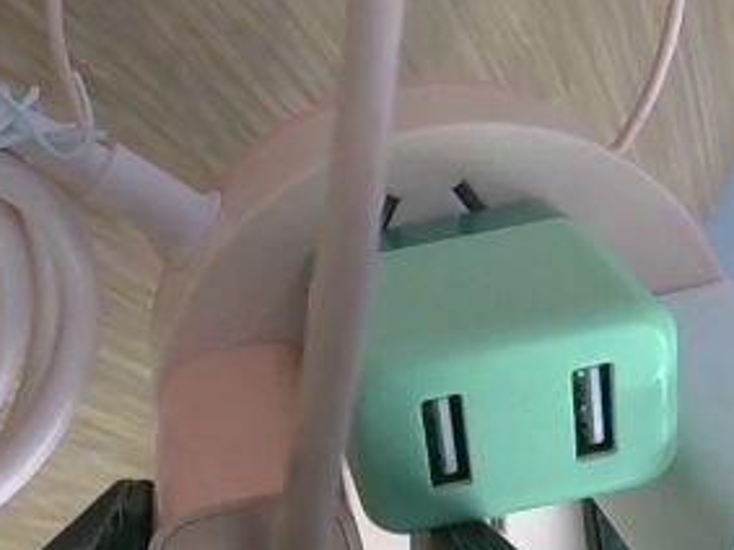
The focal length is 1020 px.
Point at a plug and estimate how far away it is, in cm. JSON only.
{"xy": [520, 367], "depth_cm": 11.5}
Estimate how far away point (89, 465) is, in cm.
26.8
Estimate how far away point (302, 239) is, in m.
0.15
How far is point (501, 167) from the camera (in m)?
0.15
